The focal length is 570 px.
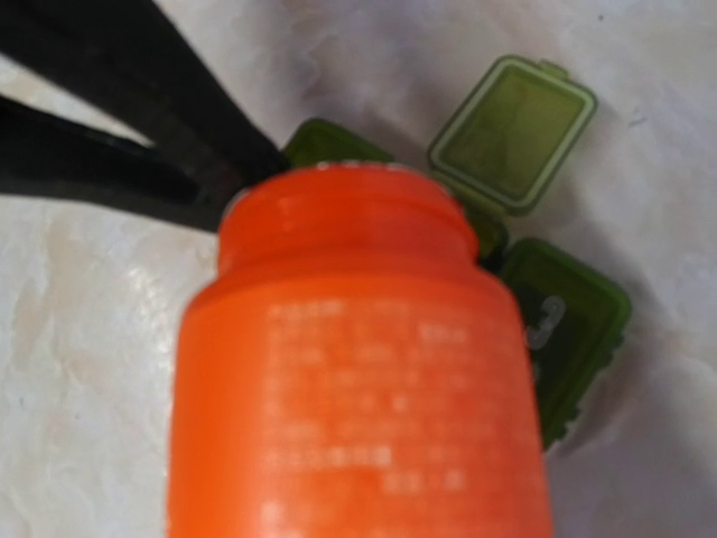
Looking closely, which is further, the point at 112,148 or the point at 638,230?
the point at 638,230

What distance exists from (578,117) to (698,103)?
0.142ft

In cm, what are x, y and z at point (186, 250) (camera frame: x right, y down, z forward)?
(-4.8, -0.5, 16.3)

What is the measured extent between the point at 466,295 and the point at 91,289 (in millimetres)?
138

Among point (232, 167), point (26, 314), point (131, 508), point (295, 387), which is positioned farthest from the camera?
point (26, 314)

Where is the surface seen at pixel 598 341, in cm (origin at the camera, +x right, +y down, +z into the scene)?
(4.9, 1.4, 10.9)

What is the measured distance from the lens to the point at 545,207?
0.143 meters

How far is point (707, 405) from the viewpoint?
121mm

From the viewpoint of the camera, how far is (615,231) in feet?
0.450

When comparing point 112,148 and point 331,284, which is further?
point 112,148

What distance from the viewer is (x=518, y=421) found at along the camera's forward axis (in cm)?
6.3

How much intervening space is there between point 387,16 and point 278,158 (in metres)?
0.107

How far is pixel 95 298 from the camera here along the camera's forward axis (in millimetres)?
166

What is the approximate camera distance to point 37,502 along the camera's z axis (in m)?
0.152

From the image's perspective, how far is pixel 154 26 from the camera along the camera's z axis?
6.4cm

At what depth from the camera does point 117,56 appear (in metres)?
0.060

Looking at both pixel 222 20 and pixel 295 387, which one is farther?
pixel 222 20

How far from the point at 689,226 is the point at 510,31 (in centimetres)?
7.6

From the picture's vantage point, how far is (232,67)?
0.584 ft

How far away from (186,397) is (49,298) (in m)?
0.129

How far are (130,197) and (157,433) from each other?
3.35 inches

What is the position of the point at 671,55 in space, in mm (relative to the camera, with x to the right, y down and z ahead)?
(92, -62, 146)

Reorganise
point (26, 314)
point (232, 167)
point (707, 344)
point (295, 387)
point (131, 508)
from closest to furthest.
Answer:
point (295, 387) < point (232, 167) < point (707, 344) < point (131, 508) < point (26, 314)
